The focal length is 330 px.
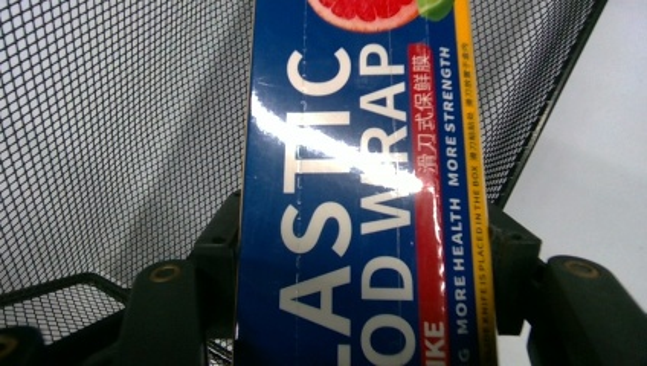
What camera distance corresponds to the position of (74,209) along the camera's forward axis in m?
0.21

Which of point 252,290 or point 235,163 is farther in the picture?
point 235,163

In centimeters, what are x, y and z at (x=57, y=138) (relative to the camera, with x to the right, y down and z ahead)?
(-16.9, -2.9, 21.0)

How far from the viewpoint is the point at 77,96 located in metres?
0.21

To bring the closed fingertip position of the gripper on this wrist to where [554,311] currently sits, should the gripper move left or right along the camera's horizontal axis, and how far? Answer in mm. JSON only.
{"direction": "right", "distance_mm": 34}

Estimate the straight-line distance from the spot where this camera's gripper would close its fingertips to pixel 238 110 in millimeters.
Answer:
117

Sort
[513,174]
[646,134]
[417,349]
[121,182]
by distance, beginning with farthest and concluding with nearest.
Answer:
[121,182]
[646,134]
[513,174]
[417,349]

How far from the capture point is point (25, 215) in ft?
0.69

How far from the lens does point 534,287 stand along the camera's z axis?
6.9 cm

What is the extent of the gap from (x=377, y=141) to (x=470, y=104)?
23 mm

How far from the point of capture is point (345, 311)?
67mm

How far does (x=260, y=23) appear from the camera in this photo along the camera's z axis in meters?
0.08

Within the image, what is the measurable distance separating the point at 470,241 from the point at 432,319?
0.058 feet

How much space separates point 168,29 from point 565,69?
0.21m

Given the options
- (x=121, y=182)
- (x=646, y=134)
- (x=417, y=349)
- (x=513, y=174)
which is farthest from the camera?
(x=121, y=182)

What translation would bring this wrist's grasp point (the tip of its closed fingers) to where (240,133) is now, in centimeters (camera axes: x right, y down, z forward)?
(-5.8, -3.8, 8.6)

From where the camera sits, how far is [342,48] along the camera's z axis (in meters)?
0.08

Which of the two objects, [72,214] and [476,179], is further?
[72,214]

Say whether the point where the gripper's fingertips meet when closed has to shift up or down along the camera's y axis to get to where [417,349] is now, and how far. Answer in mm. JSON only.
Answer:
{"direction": "down", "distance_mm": 25}

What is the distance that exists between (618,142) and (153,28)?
0.890 ft

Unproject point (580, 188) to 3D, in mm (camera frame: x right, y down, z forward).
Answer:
(137, 2, 174)

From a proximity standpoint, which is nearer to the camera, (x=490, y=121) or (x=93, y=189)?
(x=490, y=121)

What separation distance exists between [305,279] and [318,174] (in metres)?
0.02

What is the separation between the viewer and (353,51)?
3.11 inches

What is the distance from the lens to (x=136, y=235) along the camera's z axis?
0.20m

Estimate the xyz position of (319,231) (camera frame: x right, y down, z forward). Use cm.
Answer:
(-0.1, 1.0, 7.1)

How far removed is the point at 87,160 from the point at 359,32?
0.674 ft
